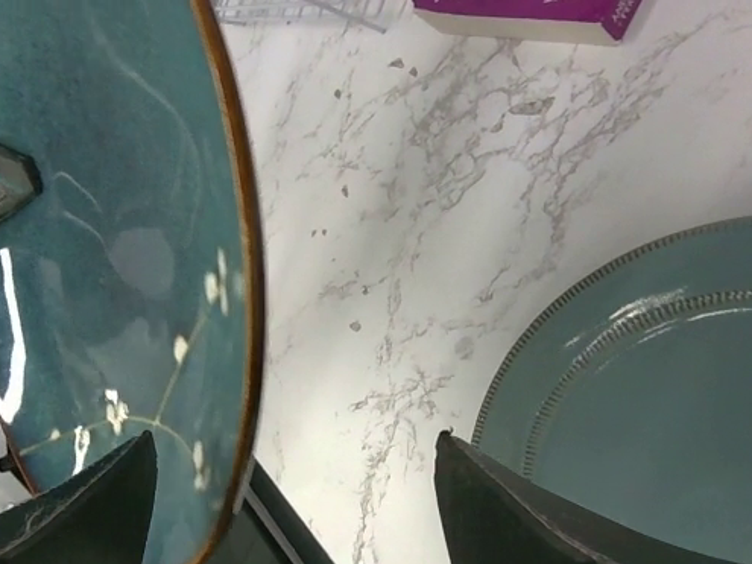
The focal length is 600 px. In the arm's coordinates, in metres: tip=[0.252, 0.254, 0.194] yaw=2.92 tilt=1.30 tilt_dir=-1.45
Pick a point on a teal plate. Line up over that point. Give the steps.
Teal plate: at (93, 228)
Spot straight below the gripper: (294, 449)
Offset right in the picture ≈ -0.071 m
Offset up in the picture ≈ 0.081 m
Picture right, in the arm's axes = (cos(yaw), sin(yaw)) = (cos(2.92), sin(2.92)) = (-0.976, 0.220)
Picture up, in the arm's axes = (-sin(yaw), cos(yaw)) = (-0.220, -0.976)
Move = offset right × picture right + offset up × picture up = -0.071 × (-0.976, 0.220) + 0.081 × (-0.220, -0.976) = (0.051, -0.095) m
New position = tip + move = (0.252, 0.254) + (0.051, -0.095) = (0.303, 0.159) m
Distance to move = √(0.051² + (-0.095)²) = 0.108 m
Lined up to begin with (within 0.02 m)? 0.108 ≥ 0.02, so no
